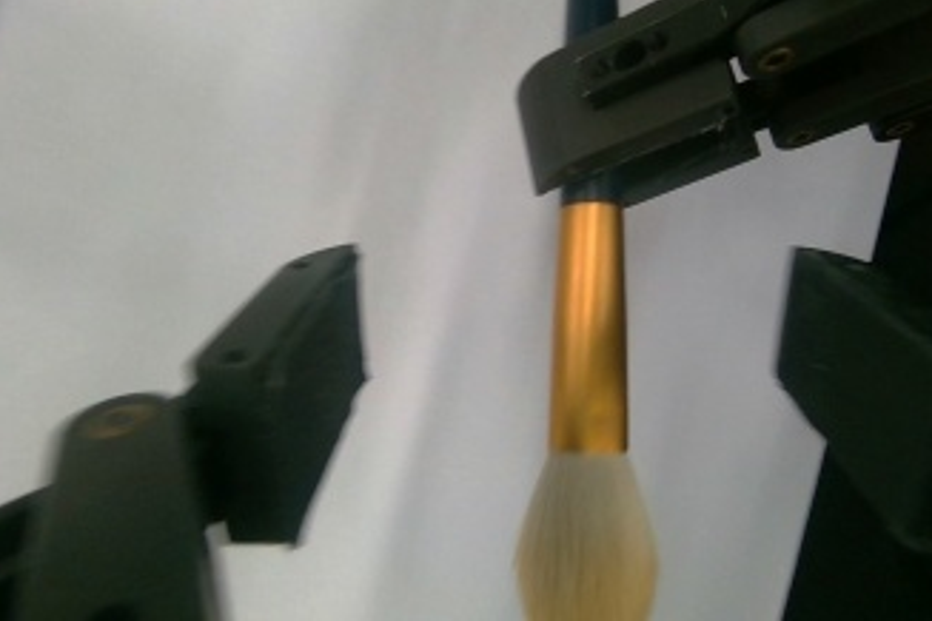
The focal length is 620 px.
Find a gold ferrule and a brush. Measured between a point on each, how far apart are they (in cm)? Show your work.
Gold ferrule: at (591, 314), depth ≈ 11.7 cm
Brush: at (588, 551), depth ≈ 10.8 cm
Offset in the image plane ≈ 4.1 cm
Depth offset = 11.7 - 10.8 = 0.9 cm
Total distance = √(offset in the image plane² + depth offset²) = √(4.1² + 0.9²) = 4.2 cm
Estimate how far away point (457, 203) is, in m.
0.196
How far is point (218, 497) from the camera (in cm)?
7.4
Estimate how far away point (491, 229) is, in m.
0.198
